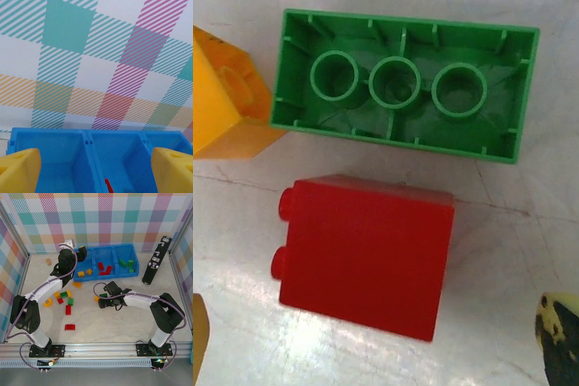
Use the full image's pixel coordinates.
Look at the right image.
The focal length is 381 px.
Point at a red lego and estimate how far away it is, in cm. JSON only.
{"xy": [365, 256], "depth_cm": 8.8}
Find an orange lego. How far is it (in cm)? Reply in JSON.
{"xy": [210, 103], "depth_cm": 9.5}
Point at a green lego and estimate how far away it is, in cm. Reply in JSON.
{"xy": [403, 84], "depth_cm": 11.0}
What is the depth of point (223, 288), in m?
0.13
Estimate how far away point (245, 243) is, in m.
0.13
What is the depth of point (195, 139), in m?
0.10
